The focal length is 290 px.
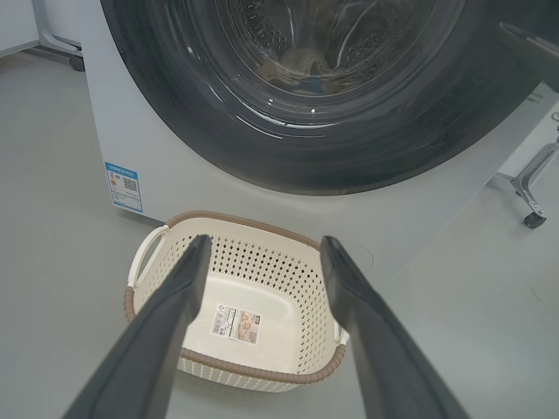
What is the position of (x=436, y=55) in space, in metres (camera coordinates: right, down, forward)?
(0.168, -0.165, 0.304)

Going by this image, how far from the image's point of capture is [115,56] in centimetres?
35.9

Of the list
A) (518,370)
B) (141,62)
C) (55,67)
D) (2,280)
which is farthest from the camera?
(55,67)

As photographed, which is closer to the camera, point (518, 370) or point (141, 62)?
point (141, 62)

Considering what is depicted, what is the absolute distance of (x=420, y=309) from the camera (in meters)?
0.618

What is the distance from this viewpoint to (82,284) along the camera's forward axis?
1.546 ft

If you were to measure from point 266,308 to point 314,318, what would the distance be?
0.314ft

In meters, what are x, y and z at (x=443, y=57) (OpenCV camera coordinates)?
(0.170, -0.157, 0.294)

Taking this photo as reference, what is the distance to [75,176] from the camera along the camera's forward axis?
64.4 cm

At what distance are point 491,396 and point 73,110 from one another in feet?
4.119

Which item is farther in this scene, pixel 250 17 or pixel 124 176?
pixel 124 176

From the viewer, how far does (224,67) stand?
0.371 m

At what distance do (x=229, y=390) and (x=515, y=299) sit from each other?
72.0 centimetres

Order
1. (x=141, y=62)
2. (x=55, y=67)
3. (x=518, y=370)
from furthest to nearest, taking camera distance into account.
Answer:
(x=55, y=67)
(x=518, y=370)
(x=141, y=62)

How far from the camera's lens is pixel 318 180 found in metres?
0.386

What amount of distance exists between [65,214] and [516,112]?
0.761 meters

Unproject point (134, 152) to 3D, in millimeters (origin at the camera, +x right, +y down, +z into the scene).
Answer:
(-245, -96, 466)

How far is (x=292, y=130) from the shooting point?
15.21 inches

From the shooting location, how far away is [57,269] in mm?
479

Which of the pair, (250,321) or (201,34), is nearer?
(201,34)

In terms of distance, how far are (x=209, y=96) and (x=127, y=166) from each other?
0.228 metres

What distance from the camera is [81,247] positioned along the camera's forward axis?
52.0 centimetres

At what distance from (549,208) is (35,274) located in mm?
1623
